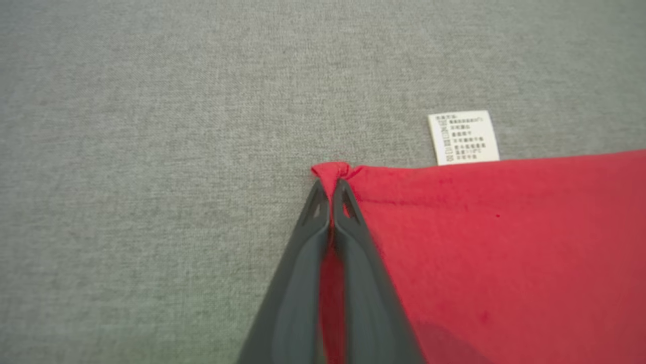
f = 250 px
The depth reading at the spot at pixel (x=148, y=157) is 3.9 in.
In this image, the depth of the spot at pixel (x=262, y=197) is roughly 3.7 in.
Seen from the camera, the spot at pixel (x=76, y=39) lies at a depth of 4.8 in.
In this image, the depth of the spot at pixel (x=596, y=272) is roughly 3.3 in.
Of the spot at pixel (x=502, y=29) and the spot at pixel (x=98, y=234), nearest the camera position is the spot at pixel (x=98, y=234).
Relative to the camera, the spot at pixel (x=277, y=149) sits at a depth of 3.9 in.
